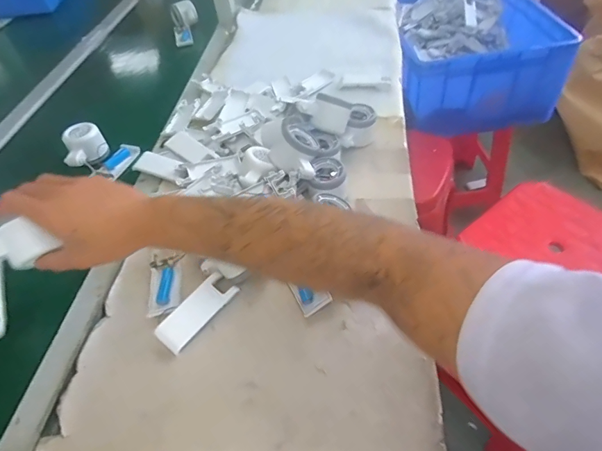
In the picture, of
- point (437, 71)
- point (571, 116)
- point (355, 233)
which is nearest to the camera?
point (355, 233)

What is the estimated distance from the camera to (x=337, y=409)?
0.414 meters

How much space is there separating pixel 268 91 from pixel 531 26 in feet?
2.773

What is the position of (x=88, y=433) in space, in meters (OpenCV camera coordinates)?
(-0.216, 0.212, 0.425)

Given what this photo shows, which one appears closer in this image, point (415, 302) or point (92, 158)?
point (415, 302)

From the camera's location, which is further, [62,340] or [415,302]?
[62,340]

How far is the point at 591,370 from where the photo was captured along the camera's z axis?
0.184m

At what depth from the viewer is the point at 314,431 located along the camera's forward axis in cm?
40.1

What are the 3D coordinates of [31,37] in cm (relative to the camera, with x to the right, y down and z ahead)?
(-82.8, -57.9, 129.5)

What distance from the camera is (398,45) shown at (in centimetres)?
88.7

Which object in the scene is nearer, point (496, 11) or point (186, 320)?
point (186, 320)

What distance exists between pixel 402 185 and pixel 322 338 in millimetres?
281

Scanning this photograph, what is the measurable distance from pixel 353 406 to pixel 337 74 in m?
0.658

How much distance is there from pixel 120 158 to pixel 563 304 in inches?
27.85

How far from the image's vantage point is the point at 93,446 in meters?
0.417

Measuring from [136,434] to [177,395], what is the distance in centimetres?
5.0

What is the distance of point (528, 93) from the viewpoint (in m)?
1.063

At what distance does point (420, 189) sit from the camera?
3.277ft

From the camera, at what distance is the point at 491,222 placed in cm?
79.6

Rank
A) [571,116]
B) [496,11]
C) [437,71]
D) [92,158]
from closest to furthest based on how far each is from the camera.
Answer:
[92,158] < [437,71] < [496,11] < [571,116]

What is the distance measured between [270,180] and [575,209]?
649 millimetres

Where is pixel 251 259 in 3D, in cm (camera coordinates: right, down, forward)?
(-4.4, 3.1, 37.2)

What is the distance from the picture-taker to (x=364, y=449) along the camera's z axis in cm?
39.0
